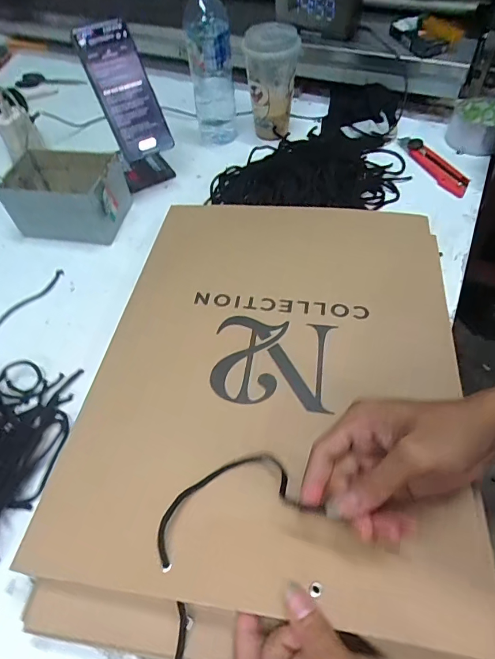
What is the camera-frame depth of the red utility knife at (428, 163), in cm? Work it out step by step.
Edge pixels: (399, 138), (465, 193)
Actual span across the line of sight: about 13.1 cm
Span in pixels = sqrt((465 - 399)^2 + (193 - 138)^2) = 86 px
Focal length: about 410 px
Depth = focal length * actual span / span in pixels = 410 * 13.1 / 86 = 62.5 cm
